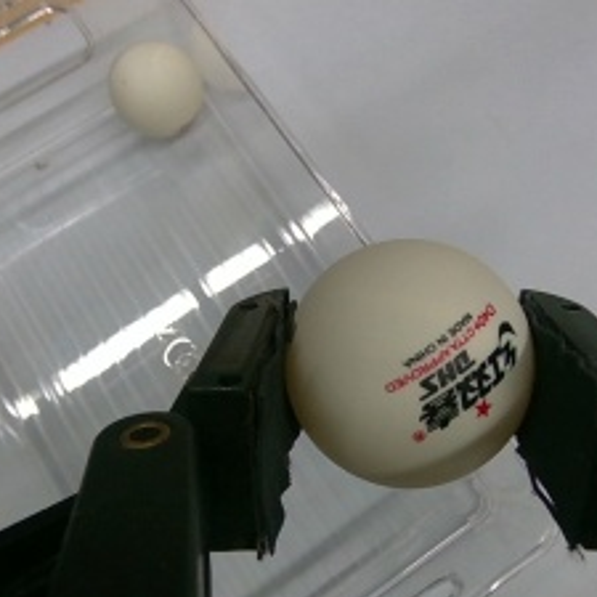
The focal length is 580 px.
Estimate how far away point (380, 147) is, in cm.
27.4
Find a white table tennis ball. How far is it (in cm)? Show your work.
Pixel: (157, 91)
Edge pixels: (124, 119), (186, 57)
Size in pixels = √((186 - 124)² + (119 - 57)²) = 88 px
Actual size ≈ 3.8 cm
Depth = focal length · actual size / size in pixels = 580 · 3.8 / 88 = 25.0 cm
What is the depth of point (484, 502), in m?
0.243
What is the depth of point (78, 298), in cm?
25.8
